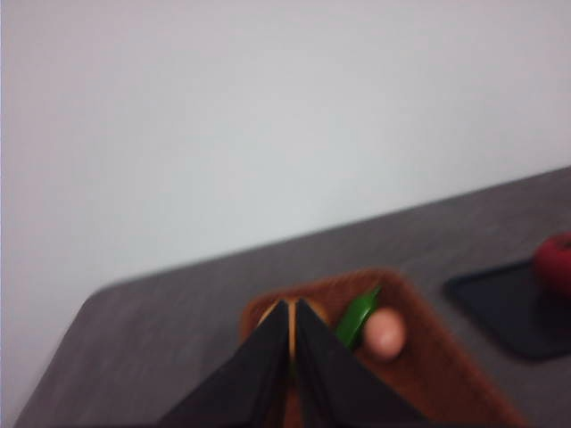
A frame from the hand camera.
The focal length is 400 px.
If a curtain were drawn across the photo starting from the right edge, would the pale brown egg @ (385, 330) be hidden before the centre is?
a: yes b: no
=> a: yes
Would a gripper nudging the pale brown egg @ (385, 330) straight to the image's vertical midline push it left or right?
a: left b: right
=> a: left
